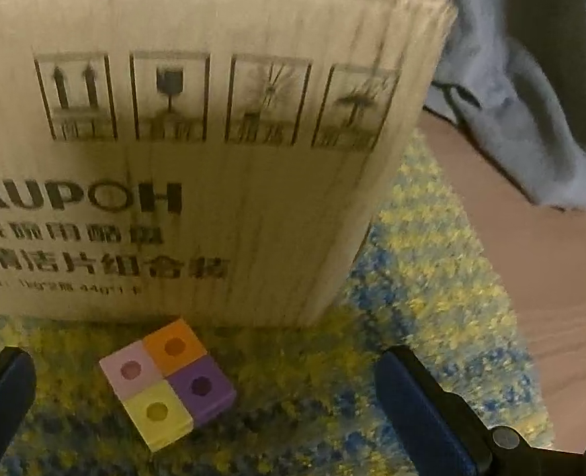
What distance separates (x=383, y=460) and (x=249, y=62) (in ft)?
0.52

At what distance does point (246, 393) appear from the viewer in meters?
0.17

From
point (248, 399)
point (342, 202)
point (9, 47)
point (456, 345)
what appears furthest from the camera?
point (456, 345)

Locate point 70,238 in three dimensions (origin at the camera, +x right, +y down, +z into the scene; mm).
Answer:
(-69, 0, 116)

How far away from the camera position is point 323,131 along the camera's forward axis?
0.321 ft

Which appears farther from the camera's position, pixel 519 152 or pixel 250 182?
pixel 519 152

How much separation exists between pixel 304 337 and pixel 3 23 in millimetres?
167

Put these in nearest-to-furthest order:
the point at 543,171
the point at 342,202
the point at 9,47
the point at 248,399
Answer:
the point at 9,47 → the point at 342,202 → the point at 248,399 → the point at 543,171

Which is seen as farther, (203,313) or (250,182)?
(203,313)

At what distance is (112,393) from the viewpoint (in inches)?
5.97

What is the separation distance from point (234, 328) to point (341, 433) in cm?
6.7

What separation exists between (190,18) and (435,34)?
53 millimetres

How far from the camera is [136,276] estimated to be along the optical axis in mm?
136

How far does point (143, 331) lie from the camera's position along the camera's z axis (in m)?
0.17

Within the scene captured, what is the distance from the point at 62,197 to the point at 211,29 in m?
0.06

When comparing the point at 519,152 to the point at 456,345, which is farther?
the point at 519,152

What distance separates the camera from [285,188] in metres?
0.11

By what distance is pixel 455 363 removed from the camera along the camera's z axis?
0.629ft

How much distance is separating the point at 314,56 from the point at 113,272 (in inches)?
3.90

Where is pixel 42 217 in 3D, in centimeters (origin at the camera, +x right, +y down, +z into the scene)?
(-7.4, -0.6, 10.6)

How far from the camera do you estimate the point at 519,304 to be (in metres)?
0.23

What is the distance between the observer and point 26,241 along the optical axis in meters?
0.11

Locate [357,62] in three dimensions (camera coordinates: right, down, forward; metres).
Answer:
(0.015, -0.037, 0.084)
